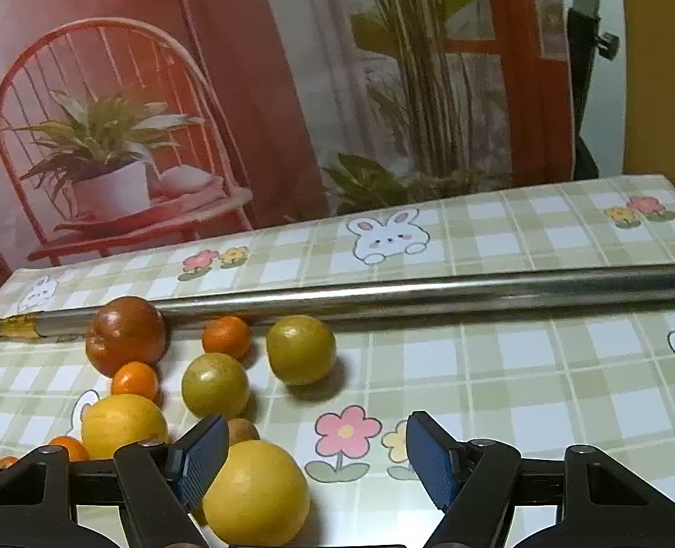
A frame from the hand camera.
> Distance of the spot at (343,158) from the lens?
65.2 cm.
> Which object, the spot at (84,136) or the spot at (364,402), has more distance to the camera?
The spot at (84,136).
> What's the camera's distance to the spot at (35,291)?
53.7 cm.
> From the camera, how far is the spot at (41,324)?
41.8 cm.
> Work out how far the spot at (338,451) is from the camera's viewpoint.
25.9 cm.
